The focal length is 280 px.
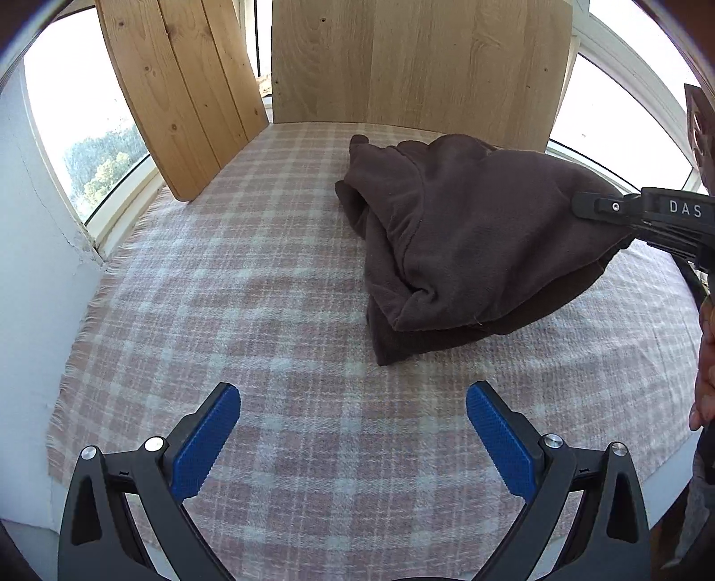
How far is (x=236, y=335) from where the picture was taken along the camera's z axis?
18.8cm

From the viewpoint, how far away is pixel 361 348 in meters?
0.19

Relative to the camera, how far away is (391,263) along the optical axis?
189 mm

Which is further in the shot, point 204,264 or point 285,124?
point 285,124

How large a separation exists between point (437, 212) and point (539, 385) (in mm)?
155

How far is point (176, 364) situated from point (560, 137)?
34.92 inches

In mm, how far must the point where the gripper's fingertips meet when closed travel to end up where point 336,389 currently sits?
47

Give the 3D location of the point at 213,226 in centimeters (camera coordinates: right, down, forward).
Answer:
(-14.5, -7.6, 25.3)

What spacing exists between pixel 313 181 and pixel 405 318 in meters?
0.22

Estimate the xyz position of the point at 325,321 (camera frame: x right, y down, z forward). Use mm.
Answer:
(-19, 15, 197)

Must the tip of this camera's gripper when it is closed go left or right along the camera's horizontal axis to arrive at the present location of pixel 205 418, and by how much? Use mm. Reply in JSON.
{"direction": "left", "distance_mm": 50}

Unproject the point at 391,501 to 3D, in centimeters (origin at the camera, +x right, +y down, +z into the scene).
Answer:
(2.4, 12.0, 13.1)

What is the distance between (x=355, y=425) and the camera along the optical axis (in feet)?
0.52

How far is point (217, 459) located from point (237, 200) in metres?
0.26

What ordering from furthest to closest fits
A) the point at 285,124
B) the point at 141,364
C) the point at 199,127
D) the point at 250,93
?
the point at 285,124 → the point at 250,93 → the point at 199,127 → the point at 141,364

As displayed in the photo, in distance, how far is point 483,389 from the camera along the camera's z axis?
95mm

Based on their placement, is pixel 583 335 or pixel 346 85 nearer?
pixel 583 335

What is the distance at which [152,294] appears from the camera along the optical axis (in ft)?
0.67

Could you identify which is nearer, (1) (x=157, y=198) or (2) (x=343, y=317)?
(2) (x=343, y=317)

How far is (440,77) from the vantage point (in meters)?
0.34

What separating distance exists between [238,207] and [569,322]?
1.199 feet

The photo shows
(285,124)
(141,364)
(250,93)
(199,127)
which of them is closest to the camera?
(141,364)

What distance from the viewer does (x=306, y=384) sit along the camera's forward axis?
17.1 centimetres

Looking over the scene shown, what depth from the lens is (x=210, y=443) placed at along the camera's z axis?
0.08m

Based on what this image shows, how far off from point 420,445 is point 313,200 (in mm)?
249

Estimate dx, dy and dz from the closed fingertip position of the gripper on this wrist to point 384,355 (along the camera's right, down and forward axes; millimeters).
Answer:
(22, 2, 48)

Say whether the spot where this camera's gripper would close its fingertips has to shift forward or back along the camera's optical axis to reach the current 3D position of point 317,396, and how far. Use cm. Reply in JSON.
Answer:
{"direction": "forward", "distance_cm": 3.7}
